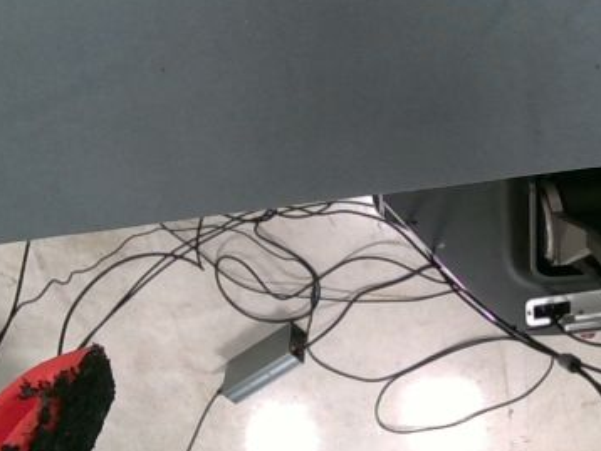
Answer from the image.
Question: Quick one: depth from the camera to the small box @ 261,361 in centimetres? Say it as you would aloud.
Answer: one hundred forty-two centimetres

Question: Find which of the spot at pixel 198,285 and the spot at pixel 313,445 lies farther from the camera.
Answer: the spot at pixel 313,445

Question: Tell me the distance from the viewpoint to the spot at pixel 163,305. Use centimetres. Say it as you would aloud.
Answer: one hundred forty-three centimetres

